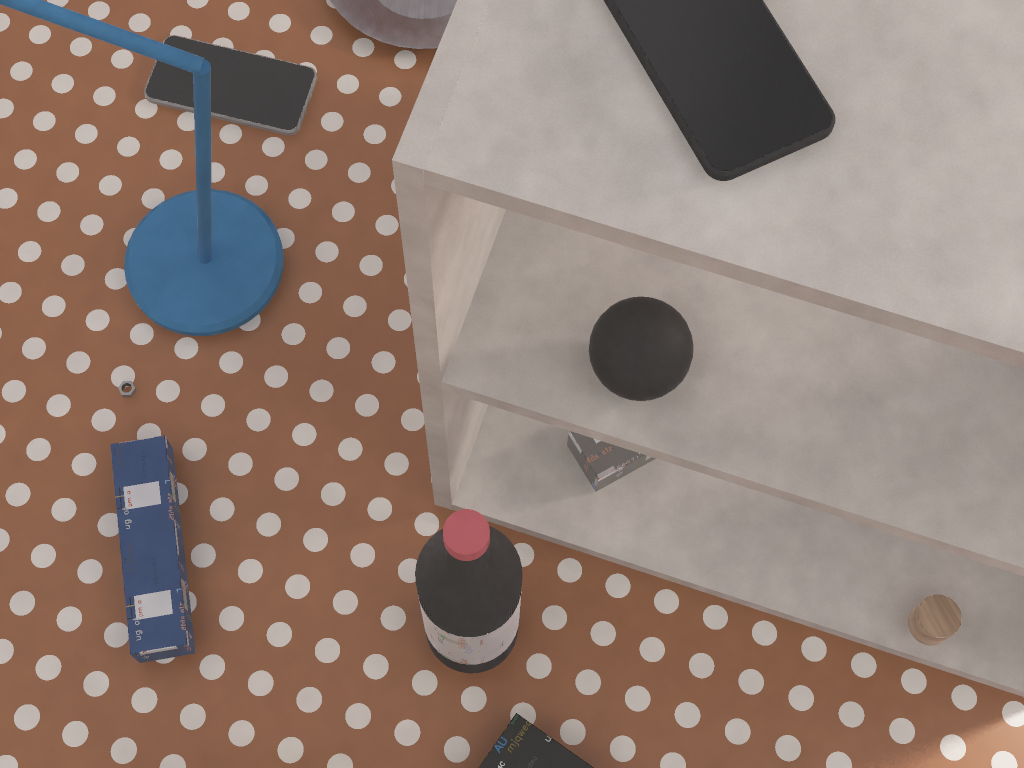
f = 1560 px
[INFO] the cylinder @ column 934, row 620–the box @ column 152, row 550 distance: 0.63 meters
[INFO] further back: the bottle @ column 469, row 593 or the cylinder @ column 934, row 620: the cylinder
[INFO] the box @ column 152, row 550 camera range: 1.26 meters
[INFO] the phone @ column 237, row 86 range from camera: 1.44 meters
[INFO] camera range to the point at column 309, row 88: 1.44 meters
